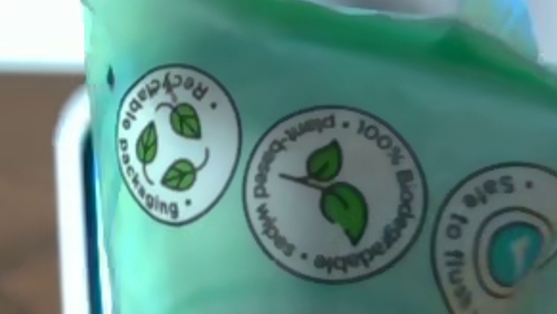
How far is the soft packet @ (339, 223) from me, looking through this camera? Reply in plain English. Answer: In camera coordinates, the soft packet @ (339, 223) has a depth of 6.1 cm.
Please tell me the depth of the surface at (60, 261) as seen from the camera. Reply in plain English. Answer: Seen from the camera, the surface at (60, 261) lies at a depth of 25.6 cm.
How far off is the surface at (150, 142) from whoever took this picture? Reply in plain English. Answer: The distance from the camera to the surface at (150, 142) is 6.6 cm.
